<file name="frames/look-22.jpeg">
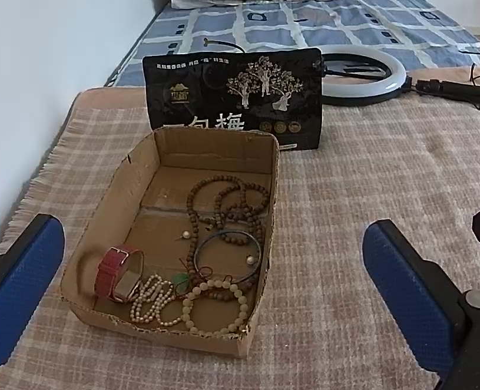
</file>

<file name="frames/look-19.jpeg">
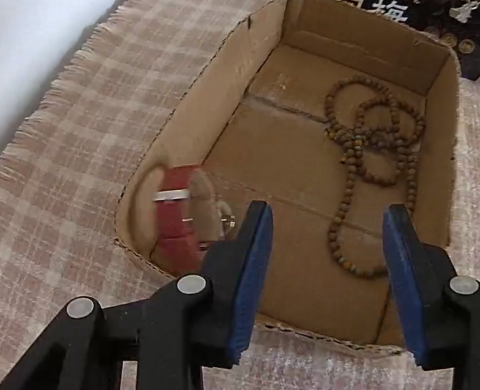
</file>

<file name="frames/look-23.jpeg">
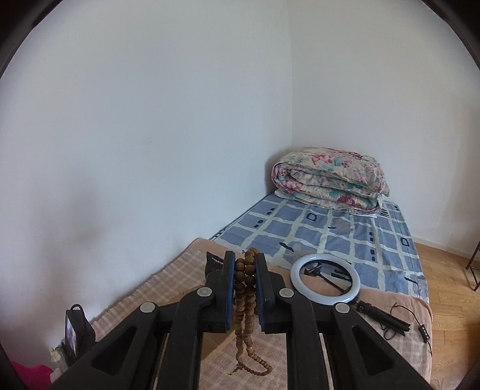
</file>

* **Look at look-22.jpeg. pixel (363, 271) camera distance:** 360 mm.
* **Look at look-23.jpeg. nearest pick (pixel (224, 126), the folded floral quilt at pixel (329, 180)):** Pixel (224, 126).
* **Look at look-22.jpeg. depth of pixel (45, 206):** 446 mm.
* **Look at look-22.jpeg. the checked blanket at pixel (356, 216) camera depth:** 414 mm.
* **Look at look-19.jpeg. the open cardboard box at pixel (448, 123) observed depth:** 243 mm.
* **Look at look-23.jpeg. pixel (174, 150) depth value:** 544 mm.
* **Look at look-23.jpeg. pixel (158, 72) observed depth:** 388 mm.
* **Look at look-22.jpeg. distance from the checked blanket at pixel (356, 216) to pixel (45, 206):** 400 mm.
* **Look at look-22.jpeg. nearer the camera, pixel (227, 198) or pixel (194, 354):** Pixel (194, 354).
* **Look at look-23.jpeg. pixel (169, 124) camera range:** 496 mm.
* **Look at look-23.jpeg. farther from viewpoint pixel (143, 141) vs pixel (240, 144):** Pixel (240, 144).
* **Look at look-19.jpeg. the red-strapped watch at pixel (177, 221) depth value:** 211 mm.
